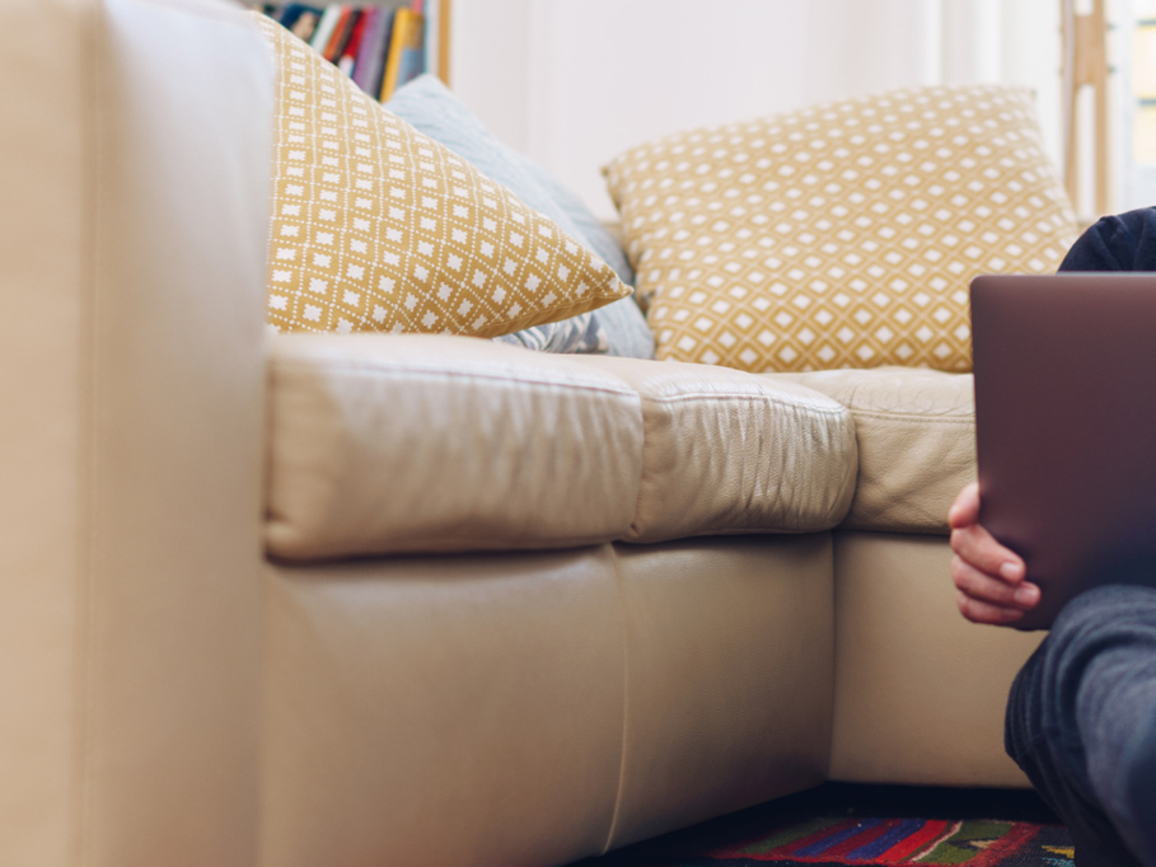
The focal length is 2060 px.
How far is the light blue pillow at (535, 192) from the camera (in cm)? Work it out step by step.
Edge pixels: (436, 77), (574, 353)
Actual span ≈ 30.9 cm
Span in the image = √((574 - 436)² + (353 - 77)²) = 309 px
Depth = focal length × actual span / span in the image = 2060 × 30.9 / 309 = 206.0 cm
